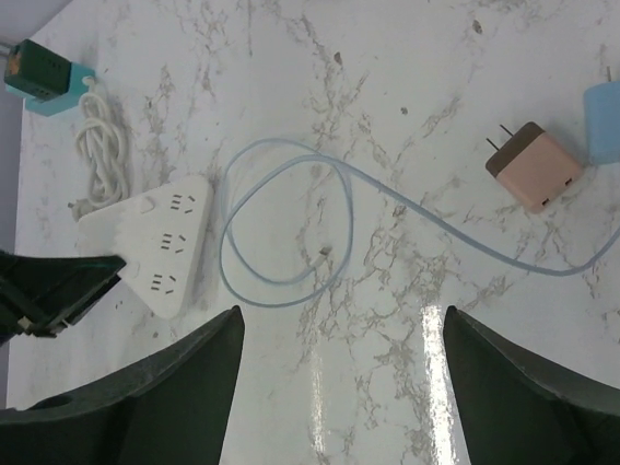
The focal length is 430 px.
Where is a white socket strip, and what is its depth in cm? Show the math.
Pixel: (154, 230)
Edge pixels: (79, 223), (200, 251)
Apparent size = sqrt((200 - 79)**2 + (251 - 223)**2) = 124 px
Real size ~ 12.2 cm
Depth = focal length * real size / apparent size = 430 * 12.2 / 124 = 42.3 cm
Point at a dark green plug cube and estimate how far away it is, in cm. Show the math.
Pixel: (39, 72)
Edge pixels: (27, 93), (49, 50)
Apparent size = sqrt((49 - 27)**2 + (93 - 50)**2) = 48 px
Real size ~ 6.8 cm
Depth = focal length * real size / apparent size = 430 * 6.8 / 48 = 60.9 cm
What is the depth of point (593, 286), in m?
0.267
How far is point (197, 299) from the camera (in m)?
0.469
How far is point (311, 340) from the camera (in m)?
0.382
